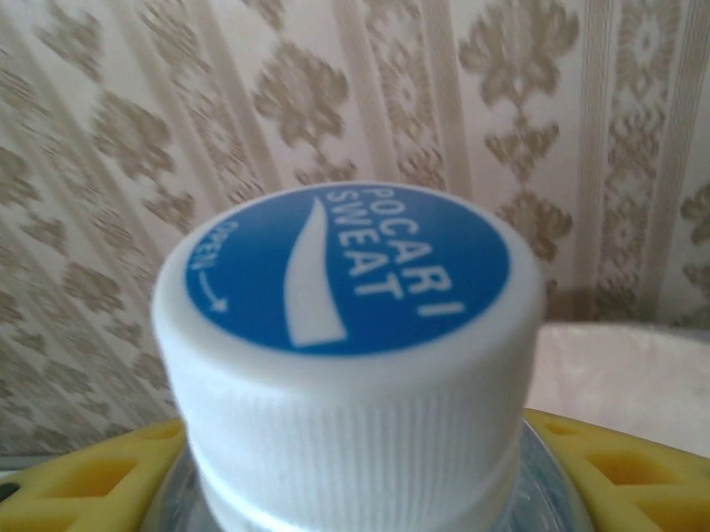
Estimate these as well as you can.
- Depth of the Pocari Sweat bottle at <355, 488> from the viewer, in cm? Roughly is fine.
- 5 cm
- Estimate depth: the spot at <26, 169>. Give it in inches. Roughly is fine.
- 14 in
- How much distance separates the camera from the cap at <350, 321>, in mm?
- 53 mm
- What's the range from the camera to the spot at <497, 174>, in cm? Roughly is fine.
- 31 cm
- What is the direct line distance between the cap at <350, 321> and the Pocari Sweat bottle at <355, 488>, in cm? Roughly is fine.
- 2 cm
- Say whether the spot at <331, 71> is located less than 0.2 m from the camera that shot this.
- No
